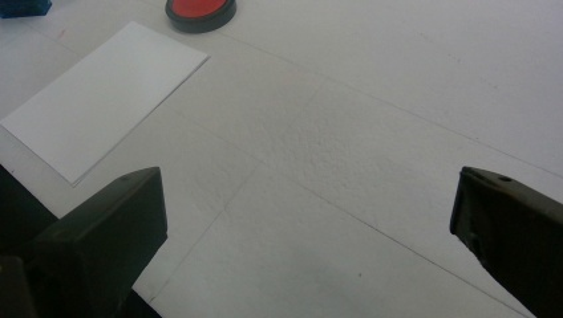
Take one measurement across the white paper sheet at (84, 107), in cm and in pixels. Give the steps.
Physical size ≈ 14.7 cm
Endpoints: (37, 153), (162, 34)
Size in pixels = √((162 - 37)² + (153 - 34)²) = 173 px
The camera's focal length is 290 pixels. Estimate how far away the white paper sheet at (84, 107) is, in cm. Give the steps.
Distance = focal length · physical size / size in pixels = 290 · 14.7 / 173 = 24.6 cm
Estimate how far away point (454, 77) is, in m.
0.225
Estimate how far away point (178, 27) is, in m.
0.281
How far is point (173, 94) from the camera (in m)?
0.238
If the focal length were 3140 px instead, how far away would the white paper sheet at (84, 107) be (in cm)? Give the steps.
Distance = focal length · physical size / size in pixels = 3140 · 14.7 / 173 = 266.8 cm
